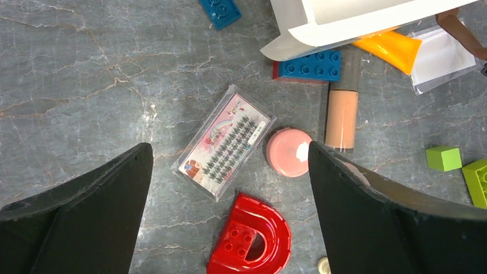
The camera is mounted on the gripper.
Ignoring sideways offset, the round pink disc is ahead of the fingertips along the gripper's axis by 10 cm.
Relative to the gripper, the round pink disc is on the right.
